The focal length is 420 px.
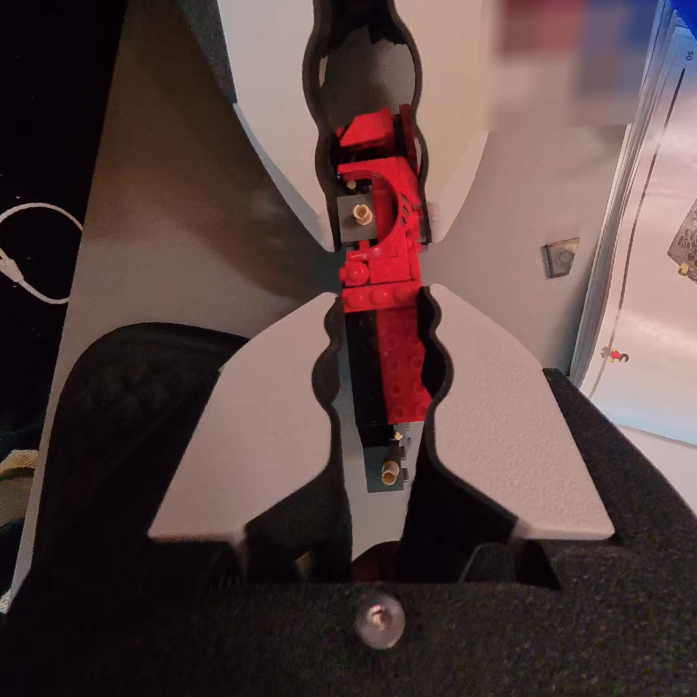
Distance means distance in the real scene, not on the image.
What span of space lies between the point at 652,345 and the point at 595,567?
14.7 cm

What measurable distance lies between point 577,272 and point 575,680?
18.1 cm

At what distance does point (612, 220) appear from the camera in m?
0.183

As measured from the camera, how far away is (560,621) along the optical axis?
1.94 inches

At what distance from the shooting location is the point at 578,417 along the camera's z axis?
0.259 ft

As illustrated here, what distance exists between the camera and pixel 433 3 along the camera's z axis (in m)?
0.104

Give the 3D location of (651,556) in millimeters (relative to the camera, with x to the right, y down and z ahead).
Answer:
(43, 29, 58)

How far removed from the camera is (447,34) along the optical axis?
10.7 centimetres

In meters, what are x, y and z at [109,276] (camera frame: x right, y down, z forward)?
(-0.121, -0.038, 0.228)

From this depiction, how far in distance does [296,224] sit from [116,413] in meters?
0.123

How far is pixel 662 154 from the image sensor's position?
175 millimetres

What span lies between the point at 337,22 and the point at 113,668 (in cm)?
18.8

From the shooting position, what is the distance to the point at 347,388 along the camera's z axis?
0.210m

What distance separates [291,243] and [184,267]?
2.22 inches

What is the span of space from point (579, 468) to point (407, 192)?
0.319 ft

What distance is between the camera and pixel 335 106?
0.201 metres

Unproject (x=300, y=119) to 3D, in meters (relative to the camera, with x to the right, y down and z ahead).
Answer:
(-0.014, -0.069, 0.125)

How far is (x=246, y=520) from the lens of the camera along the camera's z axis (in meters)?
0.068
